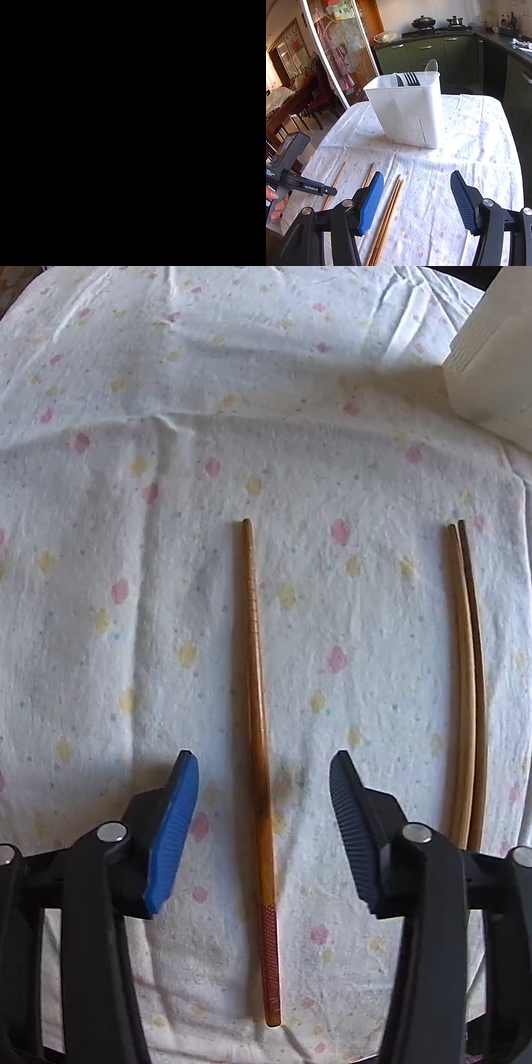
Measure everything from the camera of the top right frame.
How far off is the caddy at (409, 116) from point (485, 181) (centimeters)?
19.3 centimeters.
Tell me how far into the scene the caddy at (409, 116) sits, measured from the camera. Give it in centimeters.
27.4 centimeters.
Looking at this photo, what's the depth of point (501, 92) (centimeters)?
86.2 centimeters.
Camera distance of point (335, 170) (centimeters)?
36.2 centimeters.
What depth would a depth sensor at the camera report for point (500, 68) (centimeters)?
79.2 centimeters.
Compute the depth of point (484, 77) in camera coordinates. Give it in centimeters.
130.9 centimeters.
